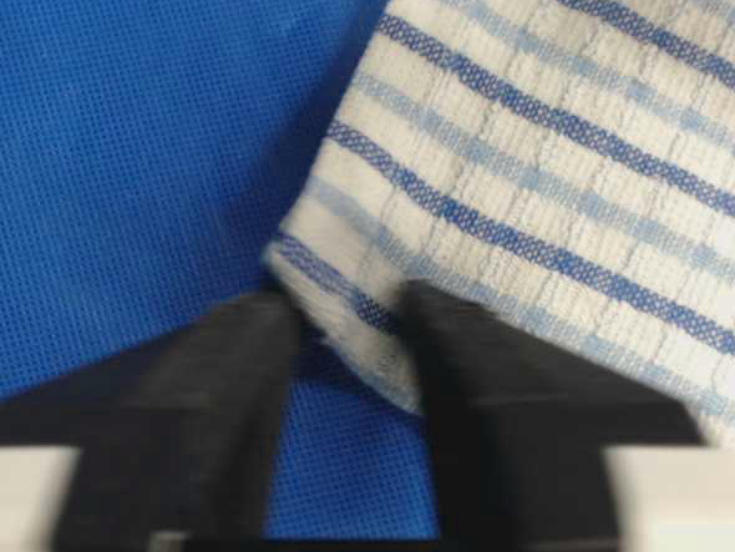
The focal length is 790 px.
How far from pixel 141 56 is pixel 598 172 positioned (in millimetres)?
97

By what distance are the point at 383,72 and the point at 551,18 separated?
0.038m

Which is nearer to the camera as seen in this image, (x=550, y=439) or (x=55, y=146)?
(x=550, y=439)

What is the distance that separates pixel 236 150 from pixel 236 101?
0.034 ft

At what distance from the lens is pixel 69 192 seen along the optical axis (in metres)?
0.159

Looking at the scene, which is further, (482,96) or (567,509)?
(482,96)

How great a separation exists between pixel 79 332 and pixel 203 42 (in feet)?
0.213

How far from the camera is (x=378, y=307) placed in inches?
6.07

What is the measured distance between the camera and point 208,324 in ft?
0.418

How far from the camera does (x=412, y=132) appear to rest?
158 millimetres

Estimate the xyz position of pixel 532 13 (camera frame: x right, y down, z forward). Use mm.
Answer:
(34, -55, 165)

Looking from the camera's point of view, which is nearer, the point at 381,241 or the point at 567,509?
the point at 567,509

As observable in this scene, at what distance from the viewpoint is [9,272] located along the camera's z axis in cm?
15.5

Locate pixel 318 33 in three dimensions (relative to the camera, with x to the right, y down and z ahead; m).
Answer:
(-0.010, -0.052, 0.168)

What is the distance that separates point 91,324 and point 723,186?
130 millimetres

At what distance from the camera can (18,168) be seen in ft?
0.520

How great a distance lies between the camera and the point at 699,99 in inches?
6.51

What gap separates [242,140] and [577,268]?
7.2cm

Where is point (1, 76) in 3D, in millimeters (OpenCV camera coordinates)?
(-76, -41, 161)

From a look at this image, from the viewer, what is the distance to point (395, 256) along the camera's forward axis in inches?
6.10

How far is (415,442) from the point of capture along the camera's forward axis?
0.524 ft
